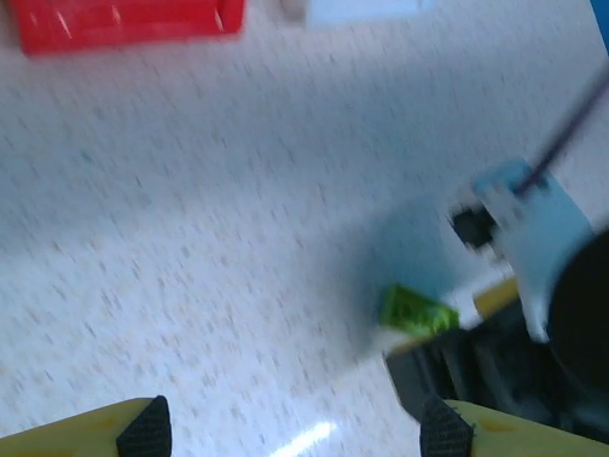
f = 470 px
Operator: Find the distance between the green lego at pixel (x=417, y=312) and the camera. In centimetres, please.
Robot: 33.3
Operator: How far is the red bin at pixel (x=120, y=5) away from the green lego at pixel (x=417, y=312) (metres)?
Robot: 0.261
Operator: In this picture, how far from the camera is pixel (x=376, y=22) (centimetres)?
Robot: 38.0
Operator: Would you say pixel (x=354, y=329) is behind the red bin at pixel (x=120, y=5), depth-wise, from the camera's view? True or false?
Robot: true
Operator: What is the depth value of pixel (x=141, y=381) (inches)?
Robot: 9.7
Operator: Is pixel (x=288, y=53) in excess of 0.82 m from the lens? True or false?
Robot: false
